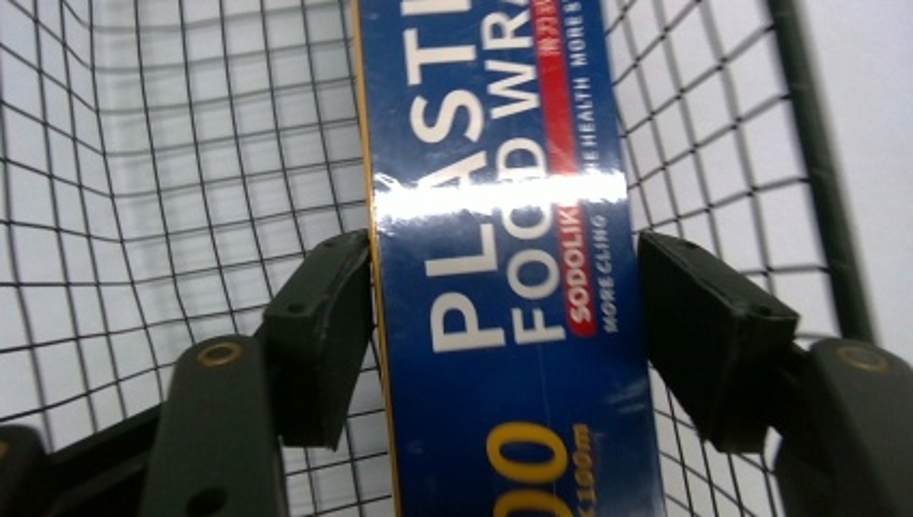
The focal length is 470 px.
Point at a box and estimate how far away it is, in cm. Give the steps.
Pixel: (524, 434)
Opposite edges: (376, 270), (631, 246)
Apparent size = √((631 − 376)² + (270 − 246)²) = 256 px
Real size ≈ 4.4 cm
Depth = focal length × real size / apparent size = 470 × 4.4 / 256 = 8.1 cm
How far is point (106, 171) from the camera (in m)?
0.15
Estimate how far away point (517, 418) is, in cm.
7.7
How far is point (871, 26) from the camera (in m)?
0.16
